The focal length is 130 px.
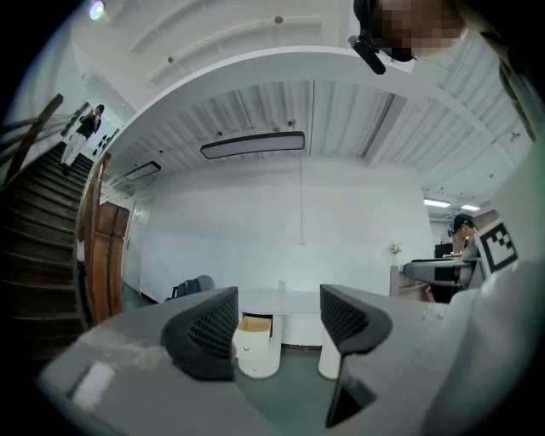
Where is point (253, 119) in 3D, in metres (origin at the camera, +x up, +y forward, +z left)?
(1.137, 1.216, 0.242)

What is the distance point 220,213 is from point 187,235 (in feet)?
2.093

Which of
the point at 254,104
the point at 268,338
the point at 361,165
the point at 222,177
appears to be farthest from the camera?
the point at 222,177

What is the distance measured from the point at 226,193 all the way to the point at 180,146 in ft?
3.502

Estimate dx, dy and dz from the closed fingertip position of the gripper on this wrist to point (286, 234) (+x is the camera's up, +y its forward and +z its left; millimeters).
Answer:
(-116, 1364, -129)

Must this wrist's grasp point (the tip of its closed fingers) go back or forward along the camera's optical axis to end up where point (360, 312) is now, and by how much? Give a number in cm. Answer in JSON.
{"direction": "back", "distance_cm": 5.4}

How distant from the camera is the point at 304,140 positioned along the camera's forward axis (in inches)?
43.45

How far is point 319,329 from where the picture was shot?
3.617 feet

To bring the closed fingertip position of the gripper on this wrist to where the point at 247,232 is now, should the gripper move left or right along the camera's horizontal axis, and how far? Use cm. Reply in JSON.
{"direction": "left", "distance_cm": 34.7}

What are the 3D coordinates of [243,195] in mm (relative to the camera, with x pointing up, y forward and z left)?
(341, 1716, 436)

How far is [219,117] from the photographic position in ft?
3.824

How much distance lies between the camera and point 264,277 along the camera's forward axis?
1.382 metres

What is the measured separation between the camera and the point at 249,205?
1658mm

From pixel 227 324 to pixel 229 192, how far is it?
1866 mm

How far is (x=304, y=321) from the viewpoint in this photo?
1.149 metres

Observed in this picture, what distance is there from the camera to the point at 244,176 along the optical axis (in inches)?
70.91

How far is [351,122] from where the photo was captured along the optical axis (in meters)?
1.091

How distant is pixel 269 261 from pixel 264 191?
35.30 inches

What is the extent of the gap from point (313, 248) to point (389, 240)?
38.05 inches

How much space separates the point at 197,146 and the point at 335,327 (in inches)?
88.81

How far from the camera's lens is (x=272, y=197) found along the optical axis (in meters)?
1.629

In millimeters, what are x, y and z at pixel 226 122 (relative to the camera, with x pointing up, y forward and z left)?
(1150, 1232, 560)

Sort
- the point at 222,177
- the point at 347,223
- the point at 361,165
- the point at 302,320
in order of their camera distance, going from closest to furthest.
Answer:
the point at 302,320
the point at 347,223
the point at 361,165
the point at 222,177

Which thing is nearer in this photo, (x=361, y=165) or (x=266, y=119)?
(x=266, y=119)

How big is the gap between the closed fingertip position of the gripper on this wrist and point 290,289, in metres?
1.393

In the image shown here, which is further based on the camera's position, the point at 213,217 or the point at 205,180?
the point at 205,180

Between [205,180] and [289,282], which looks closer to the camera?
[289,282]
